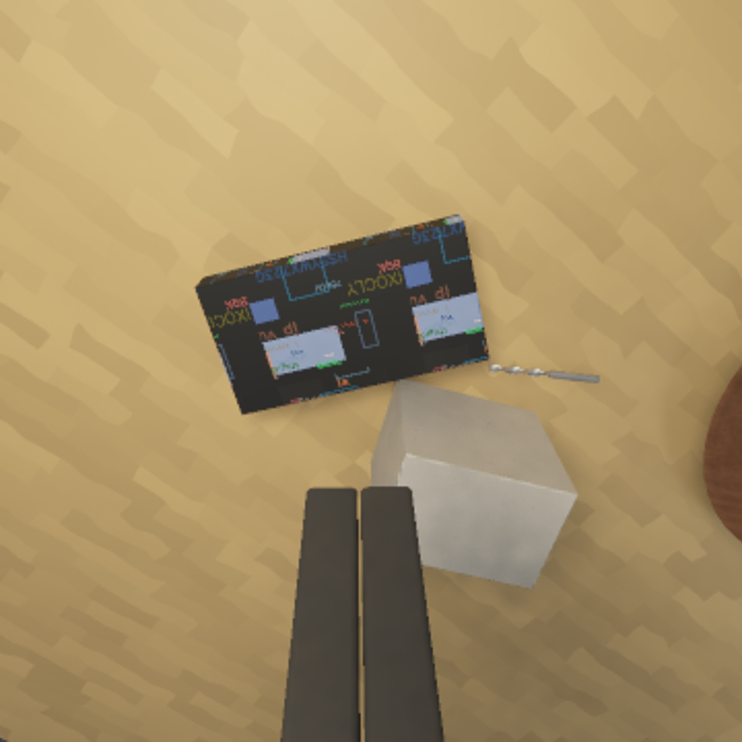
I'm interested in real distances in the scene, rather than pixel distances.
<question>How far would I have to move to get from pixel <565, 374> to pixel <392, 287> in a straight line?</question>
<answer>Roughly 101 millimeters.</answer>
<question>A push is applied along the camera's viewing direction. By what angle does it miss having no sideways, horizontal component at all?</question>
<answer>Roughly 24°.</answer>
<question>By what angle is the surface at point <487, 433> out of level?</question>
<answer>Roughly 90°.</answer>
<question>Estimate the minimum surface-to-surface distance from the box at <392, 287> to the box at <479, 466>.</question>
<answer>Roughly 6 millimeters.</answer>
